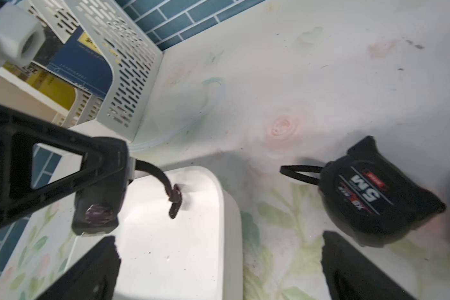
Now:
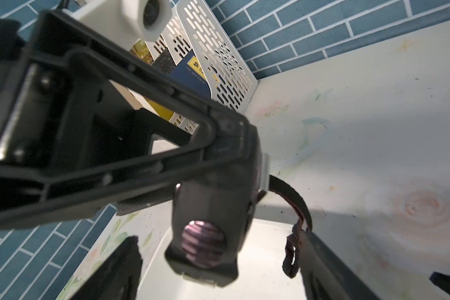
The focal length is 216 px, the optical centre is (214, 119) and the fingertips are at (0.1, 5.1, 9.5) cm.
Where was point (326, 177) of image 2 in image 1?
[222, 125]
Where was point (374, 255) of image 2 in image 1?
[255, 170]
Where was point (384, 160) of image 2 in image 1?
[259, 101]
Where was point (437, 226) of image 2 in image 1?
[288, 137]
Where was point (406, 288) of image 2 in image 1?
[272, 185]
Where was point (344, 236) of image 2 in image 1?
[236, 165]
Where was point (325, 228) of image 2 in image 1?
[223, 164]
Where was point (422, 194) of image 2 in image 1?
[281, 119]
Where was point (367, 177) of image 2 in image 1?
[249, 117]
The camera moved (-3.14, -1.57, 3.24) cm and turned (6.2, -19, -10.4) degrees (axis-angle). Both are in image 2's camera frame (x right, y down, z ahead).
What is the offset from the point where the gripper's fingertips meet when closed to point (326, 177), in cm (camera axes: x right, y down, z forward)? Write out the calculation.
Same point in image 1: (222, 125)
Lens distortion: small
With the camera's turn undone = (222, 125) rotated by (-6.2, 19, 10.4) degrees = (294, 158)
Parallax in x = 294 - 326 = -32 px
Pixels from centre = 294 - 214 = 80 px
Depth = (focal length * move right - pixels from centre * move ahead) / parallax = (216 * (-3.14) - 80 * 3.24) / (-32) = (-678.24 - 259.2) / (-32) = -937.44 / (-32) = 29.3 cm
Right of the camera: about 15.1 cm
Down from the camera: about 7.3 cm
Offset = (right, down, depth) - fingertips = (15.1, 7.3, 29.3) - (0.1, 5.1, 9.5) = (15.0, 2.2, 19.8) cm
Is that point where the fingertips would close? no
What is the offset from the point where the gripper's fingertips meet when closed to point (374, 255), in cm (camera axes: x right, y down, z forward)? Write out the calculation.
Same point in image 1: (255, 170)
Lens distortion: small
With the camera's turn undone = (255, 170) rotated by (-6.2, 19, 10.4) degrees = (326, 219)
Parallax in x = 326 - 374 = -48 px
Pixels from centre = 326 - 214 = 112 px
Depth = (focal length * move right - pixels from centre * move ahead) / parallax = (216 * (-3.14) - 112 * 3.24) / (-48) = (-678.24 - 362.88) / (-48) = -1041.12 / (-48) = 21.7 cm
Right of the camera: about 16.1 cm
Down from the camera: about 12.7 cm
Offset = (right, down, depth) - fingertips = (16.1, 12.7, 21.7) - (0.1, 5.1, 9.5) = (16.0, 7.6, 12.2) cm
Is that point where the fingertips would close? no
